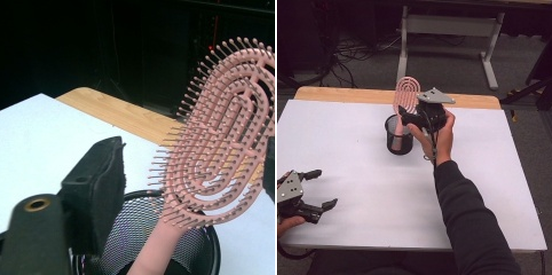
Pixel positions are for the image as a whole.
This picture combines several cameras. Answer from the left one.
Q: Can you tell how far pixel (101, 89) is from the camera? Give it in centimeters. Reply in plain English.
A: The distance from the camera to pixel (101, 89) is 150.1 centimeters.
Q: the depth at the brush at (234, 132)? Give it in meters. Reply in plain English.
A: Looking through the camera, the brush at (234, 132) is about 0.157 meters away.
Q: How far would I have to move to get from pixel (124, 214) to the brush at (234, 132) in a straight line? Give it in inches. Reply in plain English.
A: The direct distance between pixel (124, 214) and the brush at (234, 132) works out to 4.1 inches.
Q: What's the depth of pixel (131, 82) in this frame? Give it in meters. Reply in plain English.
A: The depth of pixel (131, 82) is 1.552 meters.
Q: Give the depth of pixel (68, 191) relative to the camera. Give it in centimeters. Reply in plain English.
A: In camera coordinates, pixel (68, 191) has a depth of 6.8 centimeters.
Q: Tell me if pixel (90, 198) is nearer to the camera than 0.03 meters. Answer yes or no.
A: no
